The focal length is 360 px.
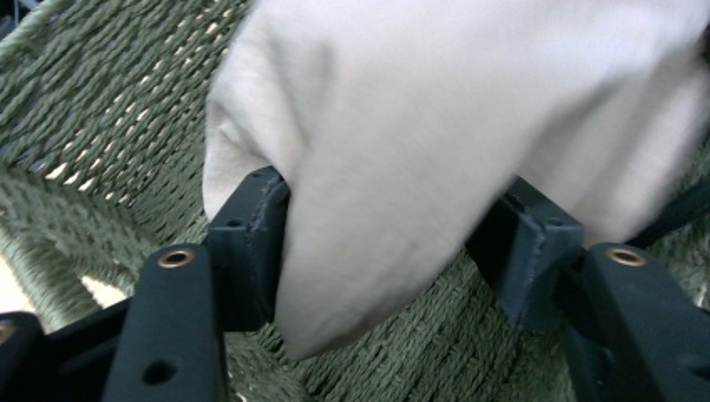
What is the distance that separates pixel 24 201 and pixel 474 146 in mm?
186

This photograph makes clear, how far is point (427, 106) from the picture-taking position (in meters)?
0.08

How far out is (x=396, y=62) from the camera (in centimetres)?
7.5

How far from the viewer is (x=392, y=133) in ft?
0.26

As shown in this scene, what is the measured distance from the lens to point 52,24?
0.544 feet

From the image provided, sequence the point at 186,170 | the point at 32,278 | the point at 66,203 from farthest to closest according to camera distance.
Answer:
the point at 186,170 > the point at 66,203 > the point at 32,278

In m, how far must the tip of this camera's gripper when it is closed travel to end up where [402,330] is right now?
0.11

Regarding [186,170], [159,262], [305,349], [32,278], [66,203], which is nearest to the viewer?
[159,262]

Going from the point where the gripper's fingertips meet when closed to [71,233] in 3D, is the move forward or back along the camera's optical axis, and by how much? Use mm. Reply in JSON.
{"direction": "forward", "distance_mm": 47}

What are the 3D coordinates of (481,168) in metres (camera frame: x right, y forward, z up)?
(0.028, 0.080, 0.007)

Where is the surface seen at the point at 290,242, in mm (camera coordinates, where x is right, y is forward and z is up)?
(-15, 86, -10)

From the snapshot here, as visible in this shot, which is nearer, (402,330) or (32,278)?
(32,278)

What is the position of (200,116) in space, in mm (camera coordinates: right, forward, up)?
(-112, 261, 61)

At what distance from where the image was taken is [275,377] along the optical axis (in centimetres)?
18.0

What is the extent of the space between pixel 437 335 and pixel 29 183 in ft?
0.72

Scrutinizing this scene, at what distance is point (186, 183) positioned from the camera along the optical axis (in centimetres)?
25.6

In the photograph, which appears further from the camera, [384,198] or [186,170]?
[186,170]

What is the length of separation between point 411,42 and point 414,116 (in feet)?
0.05

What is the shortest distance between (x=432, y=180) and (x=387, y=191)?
1.0cm

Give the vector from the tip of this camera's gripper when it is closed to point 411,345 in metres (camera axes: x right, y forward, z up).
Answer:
(0.020, 0.081, -0.075)

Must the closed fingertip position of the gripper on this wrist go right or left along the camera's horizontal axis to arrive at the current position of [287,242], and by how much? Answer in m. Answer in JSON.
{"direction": "left", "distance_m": 0.026}

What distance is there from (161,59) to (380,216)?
20.1 centimetres

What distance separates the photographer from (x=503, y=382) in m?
0.18

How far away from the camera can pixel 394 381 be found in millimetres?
189

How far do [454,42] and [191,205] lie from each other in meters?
0.22

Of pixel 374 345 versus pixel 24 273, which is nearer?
pixel 24 273

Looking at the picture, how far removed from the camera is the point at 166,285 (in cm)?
6.4
